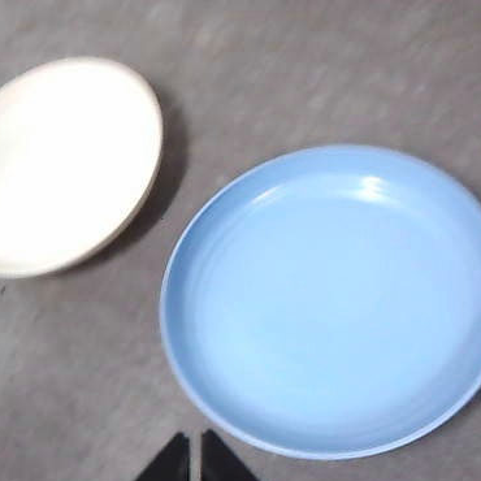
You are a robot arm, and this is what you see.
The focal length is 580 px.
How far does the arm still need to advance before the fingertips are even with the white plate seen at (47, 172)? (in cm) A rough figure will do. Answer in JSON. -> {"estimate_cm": 39}
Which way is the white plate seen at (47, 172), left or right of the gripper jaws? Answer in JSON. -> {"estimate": "left"}
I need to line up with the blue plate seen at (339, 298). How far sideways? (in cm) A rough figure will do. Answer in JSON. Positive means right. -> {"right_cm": 9}
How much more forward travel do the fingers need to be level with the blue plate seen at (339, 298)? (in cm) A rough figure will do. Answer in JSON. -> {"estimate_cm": 23}
